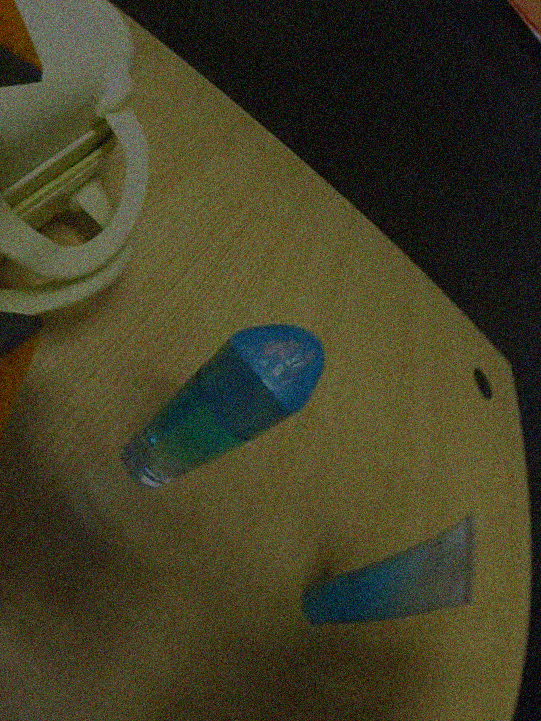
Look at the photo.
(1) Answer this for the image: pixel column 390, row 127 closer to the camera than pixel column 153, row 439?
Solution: no
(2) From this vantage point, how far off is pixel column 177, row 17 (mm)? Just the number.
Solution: 493
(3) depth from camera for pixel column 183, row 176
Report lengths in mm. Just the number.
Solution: 421
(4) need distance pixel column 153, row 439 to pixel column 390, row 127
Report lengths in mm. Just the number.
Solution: 524
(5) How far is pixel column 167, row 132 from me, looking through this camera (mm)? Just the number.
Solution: 437
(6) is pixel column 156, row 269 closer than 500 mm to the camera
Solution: yes
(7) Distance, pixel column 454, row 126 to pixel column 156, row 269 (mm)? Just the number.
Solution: 463
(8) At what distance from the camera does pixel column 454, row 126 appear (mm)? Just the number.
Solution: 494
